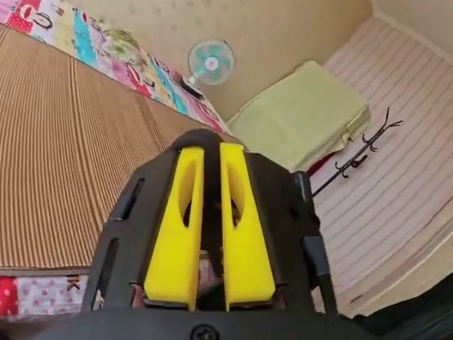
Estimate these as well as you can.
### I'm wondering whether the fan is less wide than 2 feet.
yes

